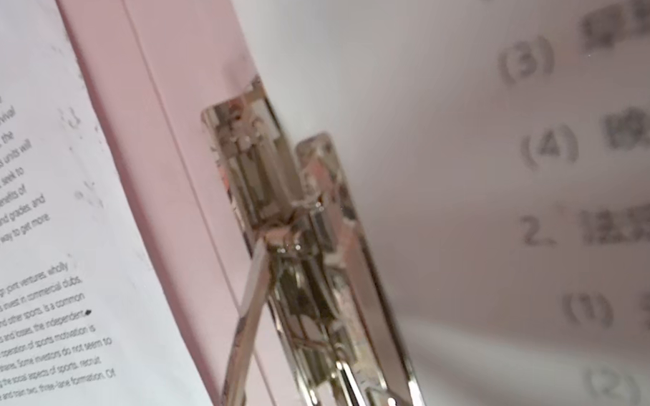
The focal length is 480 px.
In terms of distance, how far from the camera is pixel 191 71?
0.117 metres

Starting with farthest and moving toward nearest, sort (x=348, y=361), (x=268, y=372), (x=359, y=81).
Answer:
(x=268, y=372), (x=348, y=361), (x=359, y=81)

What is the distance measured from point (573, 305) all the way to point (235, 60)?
7.4 centimetres

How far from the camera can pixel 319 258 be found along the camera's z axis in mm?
110

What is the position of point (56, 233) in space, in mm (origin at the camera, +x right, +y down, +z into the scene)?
(-89, 9, 144)

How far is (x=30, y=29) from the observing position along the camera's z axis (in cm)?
13.0

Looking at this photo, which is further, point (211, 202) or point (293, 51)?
point (211, 202)

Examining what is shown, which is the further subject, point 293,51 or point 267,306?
point 267,306

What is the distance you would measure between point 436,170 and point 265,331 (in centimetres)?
7.3

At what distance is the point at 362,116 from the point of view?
0.089 metres

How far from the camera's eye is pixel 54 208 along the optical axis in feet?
0.464

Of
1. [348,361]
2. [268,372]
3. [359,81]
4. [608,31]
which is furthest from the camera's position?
[268,372]

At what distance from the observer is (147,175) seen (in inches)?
5.27

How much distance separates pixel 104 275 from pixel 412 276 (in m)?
0.099

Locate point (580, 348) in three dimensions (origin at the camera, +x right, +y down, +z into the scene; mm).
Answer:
(33, 19, 77)

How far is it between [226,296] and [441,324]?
6.5cm

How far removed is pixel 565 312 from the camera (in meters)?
0.077

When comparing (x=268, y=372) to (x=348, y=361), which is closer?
(x=348, y=361)

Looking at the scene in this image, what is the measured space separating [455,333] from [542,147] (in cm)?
3.5

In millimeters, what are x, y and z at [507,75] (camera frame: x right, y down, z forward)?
(21, -15, 71)

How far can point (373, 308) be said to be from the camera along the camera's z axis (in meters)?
0.104

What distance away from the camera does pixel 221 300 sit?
0.138m

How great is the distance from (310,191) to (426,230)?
0.026 metres
